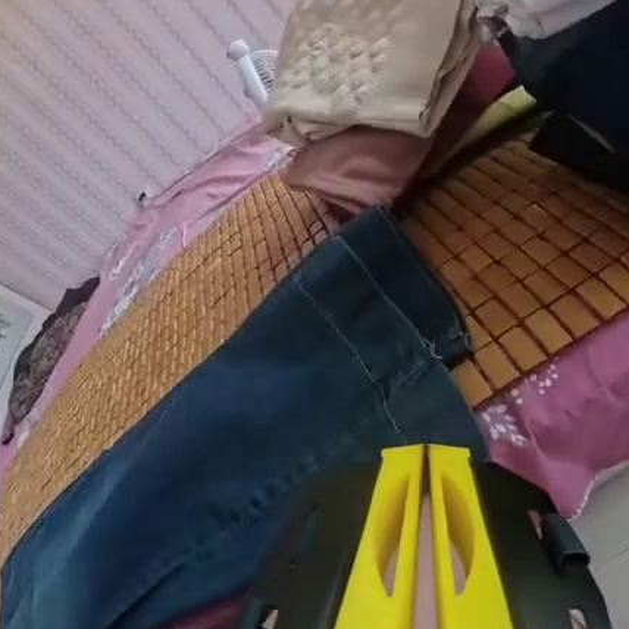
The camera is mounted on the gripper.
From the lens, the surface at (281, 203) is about 708 millimeters away.
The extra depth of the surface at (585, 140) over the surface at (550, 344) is 54 millimeters.
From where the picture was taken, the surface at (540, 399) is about 240 millimeters away.
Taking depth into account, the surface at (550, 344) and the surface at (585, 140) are 193 millimeters apart.
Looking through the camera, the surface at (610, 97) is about 176 millimeters away.
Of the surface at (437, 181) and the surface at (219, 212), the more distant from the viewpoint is the surface at (219, 212).
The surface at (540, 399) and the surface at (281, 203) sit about 564 millimeters from each other.
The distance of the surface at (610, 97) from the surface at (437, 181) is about 276 millimeters.
